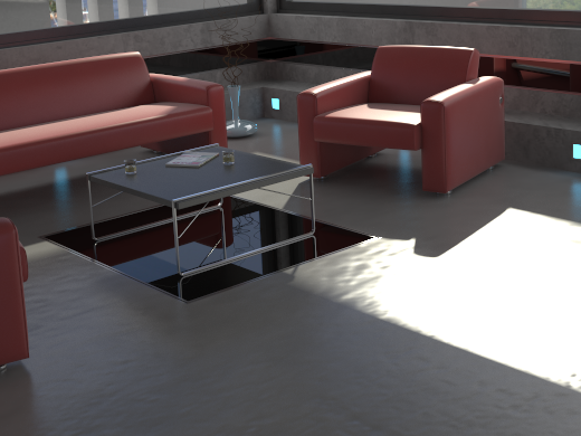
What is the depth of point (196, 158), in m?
6.29
